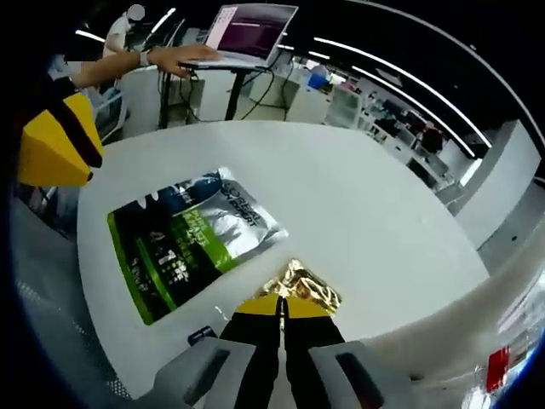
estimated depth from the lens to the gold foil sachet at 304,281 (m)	0.158
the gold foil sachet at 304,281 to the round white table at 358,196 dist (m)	0.213
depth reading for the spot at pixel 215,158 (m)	0.236
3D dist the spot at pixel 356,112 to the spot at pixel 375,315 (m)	1.833
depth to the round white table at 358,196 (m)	0.309
